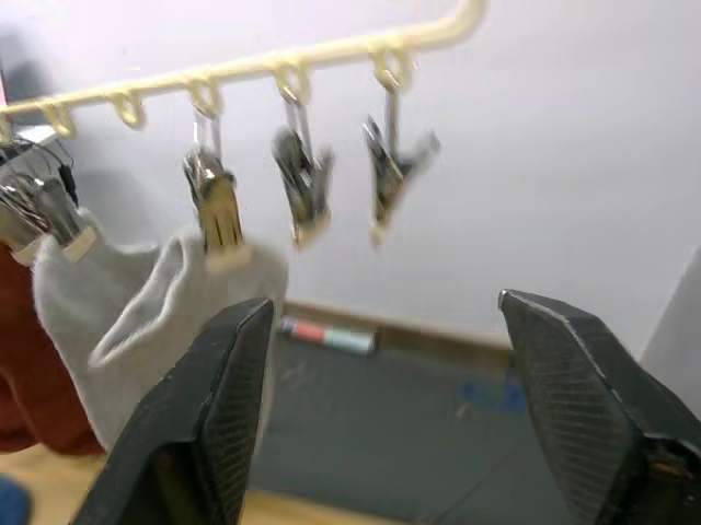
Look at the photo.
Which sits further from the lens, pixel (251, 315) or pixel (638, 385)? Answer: pixel (251, 315)
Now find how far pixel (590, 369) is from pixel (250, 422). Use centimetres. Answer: 6.0 cm
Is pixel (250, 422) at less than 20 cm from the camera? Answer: yep
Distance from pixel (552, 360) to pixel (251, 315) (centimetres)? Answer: 6.0 cm
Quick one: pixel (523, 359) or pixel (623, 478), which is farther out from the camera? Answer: pixel (523, 359)
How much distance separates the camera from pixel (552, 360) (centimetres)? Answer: 8.0 cm
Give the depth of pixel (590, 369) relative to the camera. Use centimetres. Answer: 6.9 cm
